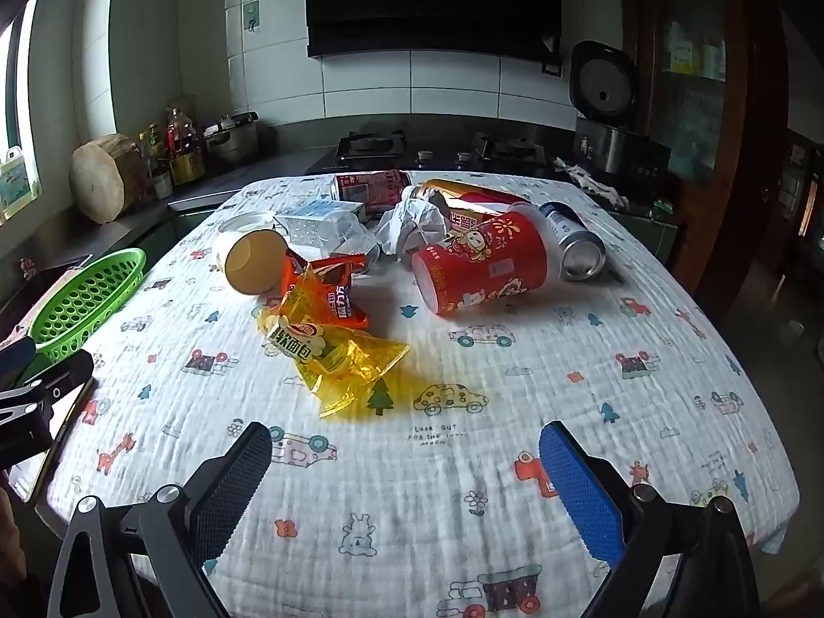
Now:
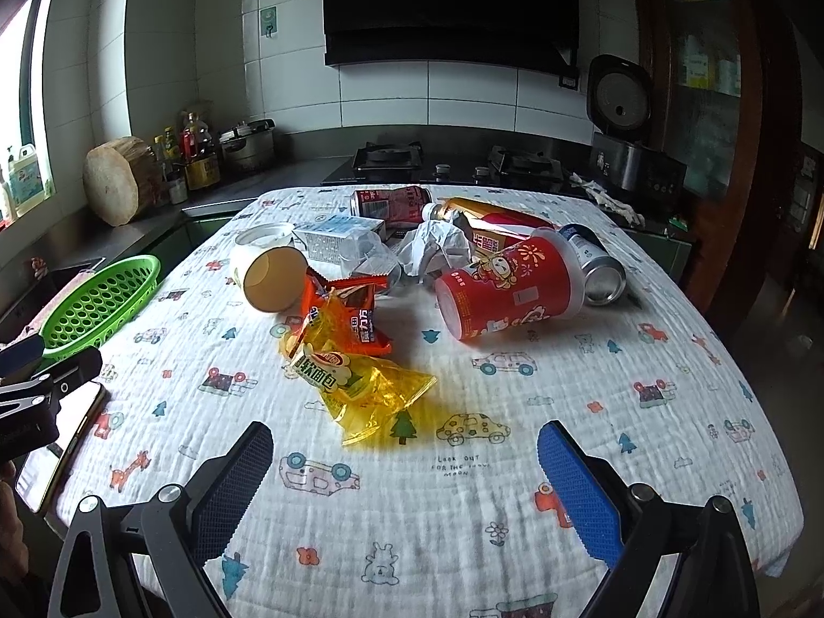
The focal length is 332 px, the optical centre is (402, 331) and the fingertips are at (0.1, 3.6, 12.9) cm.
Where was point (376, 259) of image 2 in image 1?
[355, 240]
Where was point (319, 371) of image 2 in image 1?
[294, 342]
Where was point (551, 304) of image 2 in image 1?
[527, 277]
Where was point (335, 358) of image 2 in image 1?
[309, 328]
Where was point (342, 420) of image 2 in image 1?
[319, 392]
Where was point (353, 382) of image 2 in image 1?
[328, 352]
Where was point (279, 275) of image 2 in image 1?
[260, 258]
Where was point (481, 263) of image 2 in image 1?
[455, 237]
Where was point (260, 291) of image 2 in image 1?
[242, 275]
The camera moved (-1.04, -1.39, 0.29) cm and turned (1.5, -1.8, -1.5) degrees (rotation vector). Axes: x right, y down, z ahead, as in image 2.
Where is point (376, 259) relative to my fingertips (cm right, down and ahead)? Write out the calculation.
Same point in image 1: (355, 240)
Lens distortion: too large to triangulate
Depth ≈ 36.7 cm
Right of the camera = (x - centre x) · depth / focal length = (376 - 402) · 36.7 / 332 = -2.9 cm
Down from the camera = (y - centre y) · depth / focal length = (259 - 331) · 36.7 / 332 = -8.0 cm
From the fingertips = (right, down, depth) - fingertips = (-2.9, -8.0, 36.7) - (0.1, 3.6, 12.9) = (-3.0, -11.6, 23.8) cm
Would the fingertips close on that exact spot? no
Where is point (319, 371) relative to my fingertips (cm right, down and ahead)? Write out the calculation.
Same point in image 1: (294, 342)
Lens distortion: small
Corrected for the turn = (294, 342) rotated by (-1.5, 1.8, 1.5) degrees = (305, 348)
Shift in y = 348 - 371 = -23 px
Pixels from centre = 348 - 331 = 17 px
Depth = (focal length · move down - pixels from centre · move ahead) / shift = (332 · (-1.39) - 17 · 0.29) / (-23) = (-461.48 - 4.93) / (-23) = -466.41 / (-23) = 20.3 cm
Right of the camera = (x - centre x) · depth / focal length = (319 - 402) · 20.3 / 332 = -5.1 cm
Down from the camera = (y - centre y) · depth / focal length = (371 - 331) · 20.3 / 332 = 2.4 cm
From the fingertips = (right, down, depth) - fingertips = (-5.1, 2.4, 20.3) - (0.1, 3.6, 12.9) = (-5.2, -1.2, 7.4) cm
Would the fingertips close on that exact spot? no
